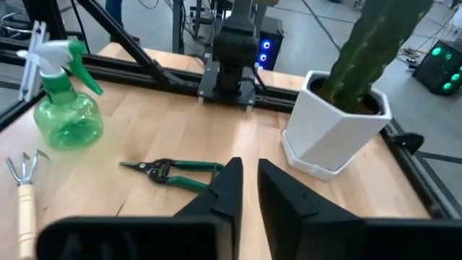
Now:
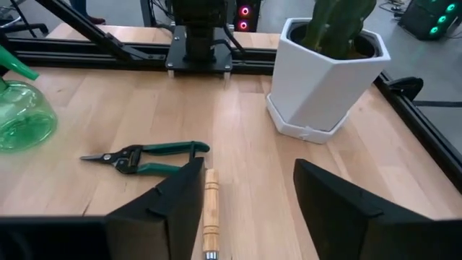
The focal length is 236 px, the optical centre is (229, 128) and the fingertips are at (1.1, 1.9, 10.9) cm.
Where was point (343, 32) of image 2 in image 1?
[354, 91]
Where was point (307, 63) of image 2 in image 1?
[321, 113]
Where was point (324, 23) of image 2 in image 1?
[339, 81]
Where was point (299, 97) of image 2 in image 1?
[311, 139]
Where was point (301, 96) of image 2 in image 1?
[313, 138]
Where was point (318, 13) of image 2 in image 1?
[336, 71]
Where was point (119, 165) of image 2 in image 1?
[152, 174]
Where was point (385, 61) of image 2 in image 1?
[387, 119]
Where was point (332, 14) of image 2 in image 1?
[347, 75]
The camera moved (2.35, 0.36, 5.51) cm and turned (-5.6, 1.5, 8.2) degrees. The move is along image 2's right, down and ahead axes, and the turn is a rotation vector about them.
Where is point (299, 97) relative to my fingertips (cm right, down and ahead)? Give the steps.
Same point in image 1: (311, 139)
Lens distortion: small
Without the rotation = (311, 139) rotated by (5.6, -1.5, -8.2) degrees = (303, 105)
Disparity in y = 105 - 97 = 8 px, too small to triangulate
Depth ≈ 30.9 cm
Right of the camera = (x - centre x) * depth / focal length = (299 - 229) * 30.9 / 236 = 9.2 cm
Down from the camera = (y - centre y) * depth / focal length = (97 - 128) * 30.9 / 236 = -4.1 cm
From the fingertips = (right, down, depth) - fingertips = (9.2, -4.1, 30.9) - (1.1, 1.9, 10.9) = (8.1, -6.0, 20.0) cm
Would closing now pinch that exact spot? no
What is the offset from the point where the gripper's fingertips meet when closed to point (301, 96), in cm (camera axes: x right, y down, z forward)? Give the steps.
Same point in image 1: (313, 138)
Lens distortion: small
Without the rotation = (313, 138) rotated by (5.6, -1.5, -8.2) degrees = (305, 103)
Disparity in y = 103 - 96 = 7 px, too small to triangulate
Depth ≈ 30.6 cm
Right of the camera = (x - centre x) * depth / focal length = (301 - 229) * 30.6 / 236 = 9.3 cm
Down from the camera = (y - centre y) * depth / focal length = (96 - 128) * 30.6 / 236 = -4.1 cm
From the fingertips = (right, down, depth) - fingertips = (9.3, -4.1, 30.6) - (1.1, 1.9, 10.9) = (8.2, -6.0, 19.7) cm
Would closing now pinch that exact spot? no
